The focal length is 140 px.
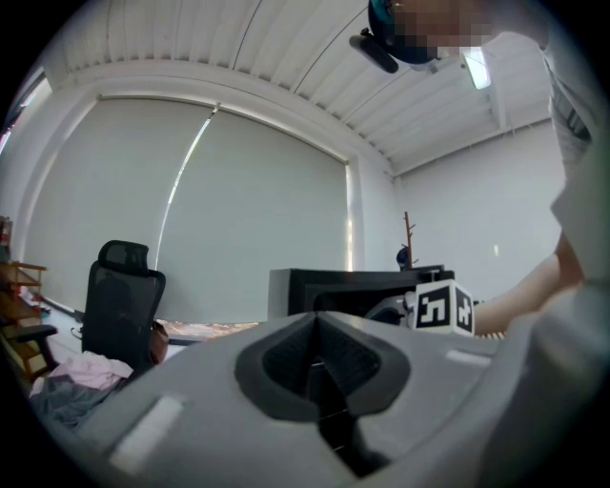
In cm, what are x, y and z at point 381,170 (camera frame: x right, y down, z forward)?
(112.0, -114.9, 198.4)

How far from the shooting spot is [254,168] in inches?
43.85

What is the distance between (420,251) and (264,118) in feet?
8.316

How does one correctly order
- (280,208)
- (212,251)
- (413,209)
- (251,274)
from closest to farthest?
(212,251), (251,274), (280,208), (413,209)

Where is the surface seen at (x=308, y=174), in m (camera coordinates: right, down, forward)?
(-0.020, -0.718, 1.425)

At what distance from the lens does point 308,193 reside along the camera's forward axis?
1.390 m

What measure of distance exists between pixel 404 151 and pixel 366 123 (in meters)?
0.800

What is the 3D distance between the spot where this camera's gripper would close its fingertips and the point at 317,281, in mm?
81

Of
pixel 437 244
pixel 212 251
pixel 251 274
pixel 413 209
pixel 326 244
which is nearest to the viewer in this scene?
pixel 212 251

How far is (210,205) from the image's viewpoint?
901 millimetres

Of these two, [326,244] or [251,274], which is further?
[326,244]

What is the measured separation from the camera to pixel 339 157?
5.605 feet

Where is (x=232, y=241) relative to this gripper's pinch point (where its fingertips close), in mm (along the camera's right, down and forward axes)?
(-572, -65, 854)

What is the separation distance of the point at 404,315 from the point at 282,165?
144.3 cm

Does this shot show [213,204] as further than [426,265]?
No

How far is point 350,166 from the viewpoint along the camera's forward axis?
69.28 inches

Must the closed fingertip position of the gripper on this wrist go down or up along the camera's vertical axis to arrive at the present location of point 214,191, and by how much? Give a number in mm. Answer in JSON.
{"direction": "up", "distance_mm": 443}

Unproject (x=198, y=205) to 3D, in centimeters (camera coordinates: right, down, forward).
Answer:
(-79.0, -26.9, 85.5)

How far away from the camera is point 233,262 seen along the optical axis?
3.131ft

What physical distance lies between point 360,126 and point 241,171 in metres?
1.558

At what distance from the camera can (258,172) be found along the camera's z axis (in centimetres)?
113.3

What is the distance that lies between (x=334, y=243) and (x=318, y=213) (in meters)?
0.344

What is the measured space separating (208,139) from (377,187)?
200.8 cm

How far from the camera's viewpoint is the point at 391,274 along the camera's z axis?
238 mm

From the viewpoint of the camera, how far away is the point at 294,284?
0.179 metres

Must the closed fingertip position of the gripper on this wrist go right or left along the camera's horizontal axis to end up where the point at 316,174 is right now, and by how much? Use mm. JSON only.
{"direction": "right", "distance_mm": 65}
